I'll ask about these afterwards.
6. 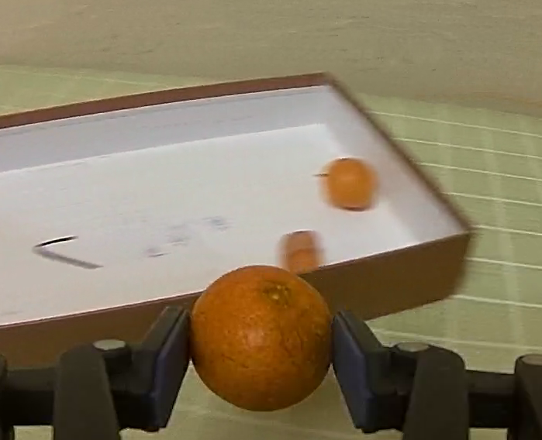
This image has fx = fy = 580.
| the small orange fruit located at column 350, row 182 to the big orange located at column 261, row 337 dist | 229 mm. |
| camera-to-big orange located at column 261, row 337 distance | 132 mm. |
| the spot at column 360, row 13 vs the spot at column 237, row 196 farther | The spot at column 360, row 13. |
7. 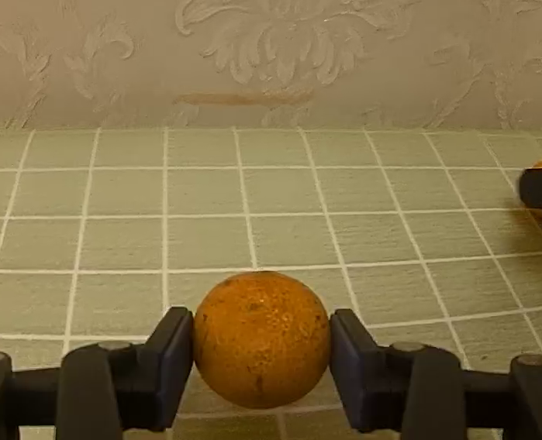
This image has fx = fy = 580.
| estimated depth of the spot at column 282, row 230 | 248 mm. |
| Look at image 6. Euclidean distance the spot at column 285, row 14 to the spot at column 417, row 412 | 461 mm. |
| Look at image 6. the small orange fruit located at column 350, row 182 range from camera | 349 mm. |
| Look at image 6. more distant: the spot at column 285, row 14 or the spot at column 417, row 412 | The spot at column 285, row 14. |
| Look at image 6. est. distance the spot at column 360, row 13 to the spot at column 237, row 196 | 219 mm. |
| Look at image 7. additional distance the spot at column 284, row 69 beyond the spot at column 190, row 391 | 131 mm. |
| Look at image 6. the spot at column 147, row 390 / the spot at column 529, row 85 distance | 481 mm. |
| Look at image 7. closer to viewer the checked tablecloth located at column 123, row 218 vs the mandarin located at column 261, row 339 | The mandarin. |
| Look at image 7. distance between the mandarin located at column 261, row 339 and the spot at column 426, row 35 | 244 mm. |
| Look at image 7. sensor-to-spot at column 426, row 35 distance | 313 mm. |
